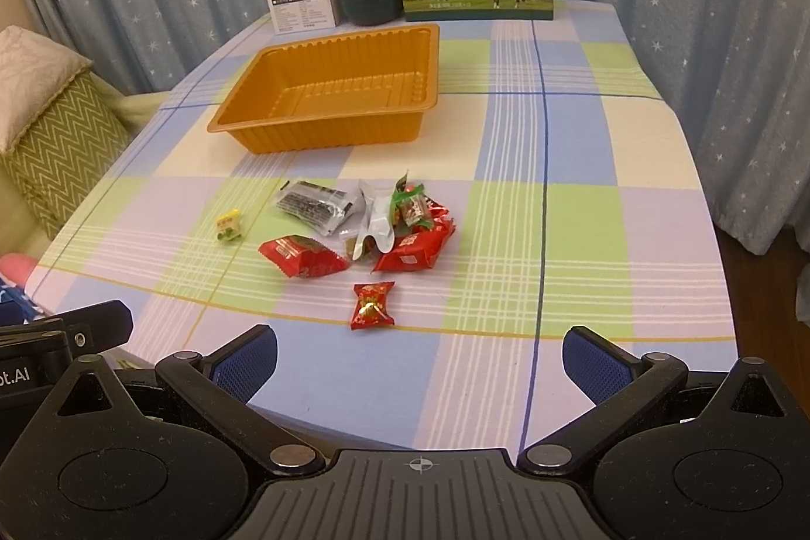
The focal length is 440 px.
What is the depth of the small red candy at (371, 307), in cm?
35.0
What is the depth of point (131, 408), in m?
0.06
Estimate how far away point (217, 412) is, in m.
0.07
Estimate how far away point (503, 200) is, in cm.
41.2
